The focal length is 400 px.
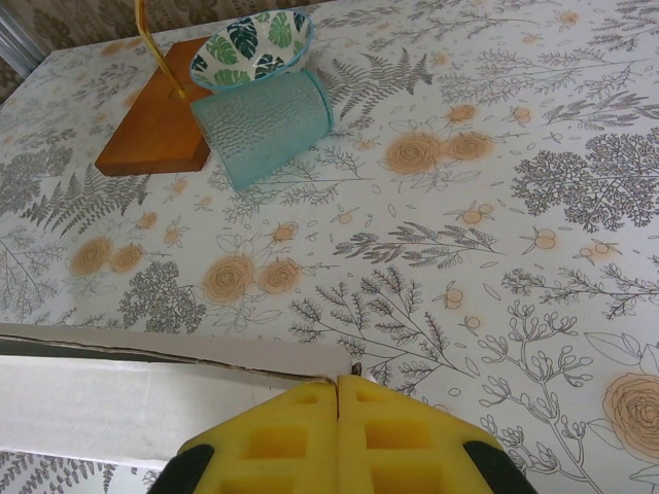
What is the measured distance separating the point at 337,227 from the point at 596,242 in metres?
0.167

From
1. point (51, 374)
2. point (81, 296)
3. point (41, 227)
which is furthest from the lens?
point (41, 227)

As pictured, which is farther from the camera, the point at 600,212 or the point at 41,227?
the point at 41,227

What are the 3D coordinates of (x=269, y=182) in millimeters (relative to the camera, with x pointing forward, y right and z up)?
(345, -54, 55)

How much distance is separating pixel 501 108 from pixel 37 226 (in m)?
0.450

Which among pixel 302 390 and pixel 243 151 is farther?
pixel 243 151

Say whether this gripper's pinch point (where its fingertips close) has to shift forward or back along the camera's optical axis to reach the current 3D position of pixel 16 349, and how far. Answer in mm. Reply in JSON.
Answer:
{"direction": "forward", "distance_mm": 28}

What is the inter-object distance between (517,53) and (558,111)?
0.085 m

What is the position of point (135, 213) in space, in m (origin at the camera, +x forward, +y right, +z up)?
(0.370, -0.183, 0.031)

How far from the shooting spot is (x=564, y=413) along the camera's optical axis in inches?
7.73

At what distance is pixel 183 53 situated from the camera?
48.3cm

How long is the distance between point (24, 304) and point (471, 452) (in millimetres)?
404

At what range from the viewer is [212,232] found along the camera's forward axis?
33.0 centimetres

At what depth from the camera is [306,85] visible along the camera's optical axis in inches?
12.39

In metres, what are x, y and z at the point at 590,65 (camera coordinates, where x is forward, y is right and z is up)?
(0.321, 0.208, 0.146)

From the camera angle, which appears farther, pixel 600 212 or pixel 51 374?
pixel 600 212

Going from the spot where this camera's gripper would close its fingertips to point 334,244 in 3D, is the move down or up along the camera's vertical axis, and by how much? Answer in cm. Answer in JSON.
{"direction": "up", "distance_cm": 3.7}

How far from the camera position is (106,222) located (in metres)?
0.375

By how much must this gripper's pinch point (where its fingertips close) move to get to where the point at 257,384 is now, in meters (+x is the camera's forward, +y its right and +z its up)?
(0.007, -0.020, 0.001)

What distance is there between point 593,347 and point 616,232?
3.03 inches

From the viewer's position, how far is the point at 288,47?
1.345ft

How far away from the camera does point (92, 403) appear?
117 mm

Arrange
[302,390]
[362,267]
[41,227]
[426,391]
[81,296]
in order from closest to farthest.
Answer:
[302,390], [426,391], [362,267], [81,296], [41,227]

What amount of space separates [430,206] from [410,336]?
0.098 metres

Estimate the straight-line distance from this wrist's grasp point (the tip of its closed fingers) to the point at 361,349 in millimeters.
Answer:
152

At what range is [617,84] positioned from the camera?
0.302m

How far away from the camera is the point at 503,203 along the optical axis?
0.272 metres
